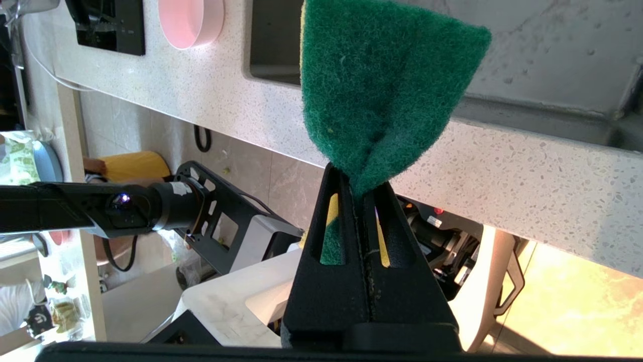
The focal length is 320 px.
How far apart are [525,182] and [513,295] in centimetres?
81.3

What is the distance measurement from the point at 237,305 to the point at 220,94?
0.35 m

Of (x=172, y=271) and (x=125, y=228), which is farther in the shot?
(x=172, y=271)

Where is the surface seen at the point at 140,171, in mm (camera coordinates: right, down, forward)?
(-1196, -65, 2120)

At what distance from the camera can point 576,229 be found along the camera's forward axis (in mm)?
297

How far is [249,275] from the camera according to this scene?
379 mm

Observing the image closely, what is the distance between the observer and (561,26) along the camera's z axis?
1.381 ft

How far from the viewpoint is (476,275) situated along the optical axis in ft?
3.21

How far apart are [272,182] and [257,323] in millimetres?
1469

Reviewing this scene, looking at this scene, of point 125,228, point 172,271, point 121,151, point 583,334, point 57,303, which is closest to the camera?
point 125,228

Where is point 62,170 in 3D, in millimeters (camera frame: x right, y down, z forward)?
(-886, -39, 1094)

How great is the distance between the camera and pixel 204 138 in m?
2.03

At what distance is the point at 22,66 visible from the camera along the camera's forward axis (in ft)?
3.60

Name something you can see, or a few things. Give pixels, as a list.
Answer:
- pinched sponge (381,85)

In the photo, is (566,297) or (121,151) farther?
(121,151)

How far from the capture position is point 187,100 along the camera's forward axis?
23.64 inches

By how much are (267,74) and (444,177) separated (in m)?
0.32

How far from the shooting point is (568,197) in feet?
0.97
